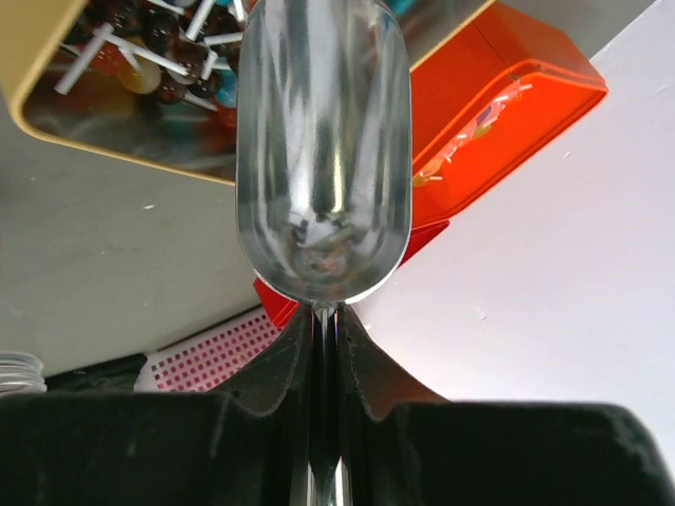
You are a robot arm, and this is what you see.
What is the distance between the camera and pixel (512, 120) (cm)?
Somewhere near 38.5 cm.
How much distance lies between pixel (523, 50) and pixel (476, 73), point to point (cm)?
Around 2.7 cm, point to point.
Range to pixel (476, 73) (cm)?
The depth is 22.1 cm.
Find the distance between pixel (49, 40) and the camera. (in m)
Its depth is about 0.094 m.
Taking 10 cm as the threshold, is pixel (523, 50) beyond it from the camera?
yes
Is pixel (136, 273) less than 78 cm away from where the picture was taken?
yes
